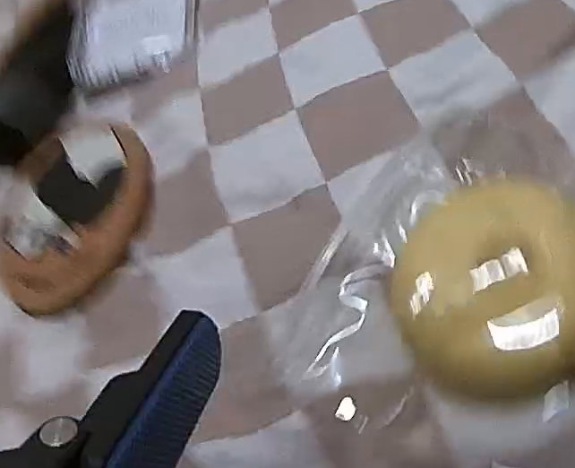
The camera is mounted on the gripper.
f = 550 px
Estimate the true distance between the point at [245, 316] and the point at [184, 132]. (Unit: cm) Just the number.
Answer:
9.1
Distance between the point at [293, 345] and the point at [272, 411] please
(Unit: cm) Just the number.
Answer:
2.2
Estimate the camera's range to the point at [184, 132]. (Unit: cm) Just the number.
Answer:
23.2
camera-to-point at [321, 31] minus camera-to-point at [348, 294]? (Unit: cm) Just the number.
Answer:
5.6
